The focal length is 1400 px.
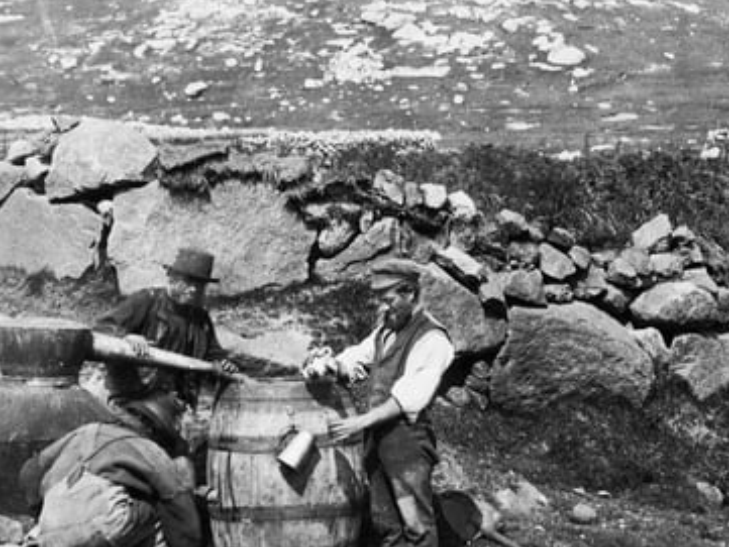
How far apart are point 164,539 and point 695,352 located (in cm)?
582

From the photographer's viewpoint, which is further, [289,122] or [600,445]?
[289,122]

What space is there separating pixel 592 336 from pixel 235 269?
114 inches

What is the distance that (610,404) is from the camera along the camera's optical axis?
10.6 m

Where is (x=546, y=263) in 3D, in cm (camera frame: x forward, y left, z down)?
(1104, -144, -8)

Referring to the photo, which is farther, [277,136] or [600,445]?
[277,136]

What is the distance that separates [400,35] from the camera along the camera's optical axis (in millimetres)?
42565

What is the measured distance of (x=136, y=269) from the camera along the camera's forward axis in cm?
1141

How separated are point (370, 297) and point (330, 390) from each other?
398cm

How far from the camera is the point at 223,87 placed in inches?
1472

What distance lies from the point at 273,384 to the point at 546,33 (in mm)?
38905

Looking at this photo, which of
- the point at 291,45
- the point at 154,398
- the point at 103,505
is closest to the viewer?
the point at 103,505

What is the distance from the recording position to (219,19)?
143 ft

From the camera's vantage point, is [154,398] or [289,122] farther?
[289,122]

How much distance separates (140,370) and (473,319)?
3.48 m

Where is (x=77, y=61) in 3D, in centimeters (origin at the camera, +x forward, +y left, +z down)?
(4009, 814, -603)

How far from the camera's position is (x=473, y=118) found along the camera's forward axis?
3471 cm

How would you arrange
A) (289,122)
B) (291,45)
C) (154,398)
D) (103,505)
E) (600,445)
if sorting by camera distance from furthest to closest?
1. (291,45)
2. (289,122)
3. (600,445)
4. (154,398)
5. (103,505)

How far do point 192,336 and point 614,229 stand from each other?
5.25 metres

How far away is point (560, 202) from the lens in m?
11.9

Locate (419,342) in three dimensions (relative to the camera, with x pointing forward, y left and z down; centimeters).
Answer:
(689, -27, 34)

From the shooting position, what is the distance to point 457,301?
34.5 feet

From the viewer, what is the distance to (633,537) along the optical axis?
29.9ft
